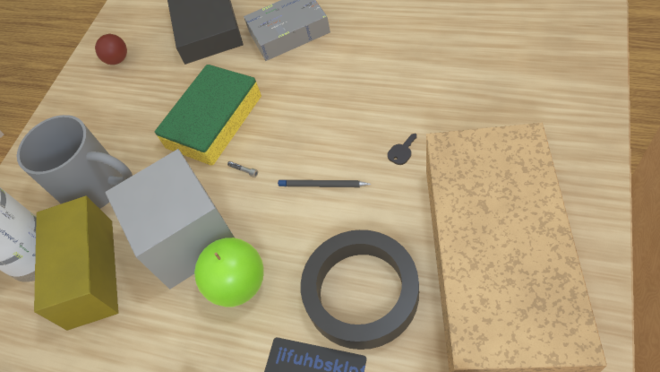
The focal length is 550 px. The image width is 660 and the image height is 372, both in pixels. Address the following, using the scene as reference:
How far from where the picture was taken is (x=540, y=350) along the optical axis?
0.39 m

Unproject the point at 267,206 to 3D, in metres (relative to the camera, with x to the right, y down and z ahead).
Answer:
(-0.066, 0.022, 0.570)

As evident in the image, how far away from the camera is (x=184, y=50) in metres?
0.69

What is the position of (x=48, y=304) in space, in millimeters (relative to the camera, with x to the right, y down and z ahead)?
(-253, 106, 483)

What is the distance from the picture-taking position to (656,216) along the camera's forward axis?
889 millimetres

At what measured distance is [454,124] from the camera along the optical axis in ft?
1.94

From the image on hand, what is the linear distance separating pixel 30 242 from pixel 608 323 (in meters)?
0.54

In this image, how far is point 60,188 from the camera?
55.7 centimetres

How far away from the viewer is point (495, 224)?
44.5 centimetres

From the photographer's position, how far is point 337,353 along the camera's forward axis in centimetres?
47.6

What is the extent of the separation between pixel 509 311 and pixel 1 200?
452mm

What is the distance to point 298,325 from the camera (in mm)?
496

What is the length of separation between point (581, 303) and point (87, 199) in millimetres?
455
